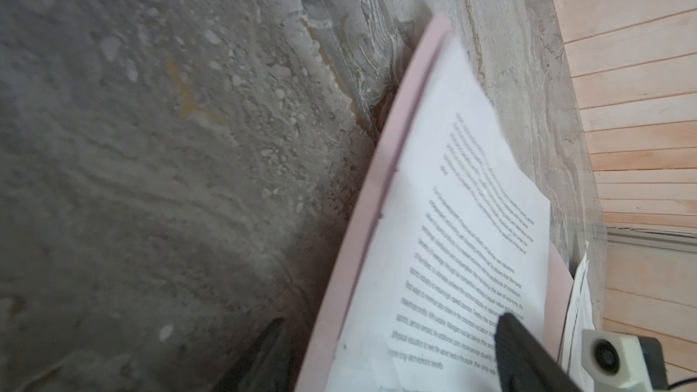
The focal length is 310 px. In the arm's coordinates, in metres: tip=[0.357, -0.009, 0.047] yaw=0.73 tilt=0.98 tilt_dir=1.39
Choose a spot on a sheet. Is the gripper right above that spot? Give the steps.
Sheet: pixel (455, 267)
Where the gripper would land: (343, 316)
Error right in the image ≈ 0.073 m
Error up in the image ≈ 0.002 m
Image right, in the arm's axes = (cos(yaw), sin(yaw)) = (cos(0.73), sin(0.73)) = (0.745, 0.667)
Image up, in the arm's axes = (-sin(yaw), cos(yaw)) = (-0.667, 0.745)
Move = error right * image right + error up * image up = 0.073 * (0.745, 0.667) + 0.002 * (-0.667, 0.745) = (0.053, 0.050) m
Target = tip + move = (0.357, -0.009) + (0.053, 0.050) = (0.410, 0.041) m
Distance to move = sqrt(0.053^2 + 0.050^2) = 0.073 m
Lined up (within 0.02 m)? 0.073 >= 0.02, so no
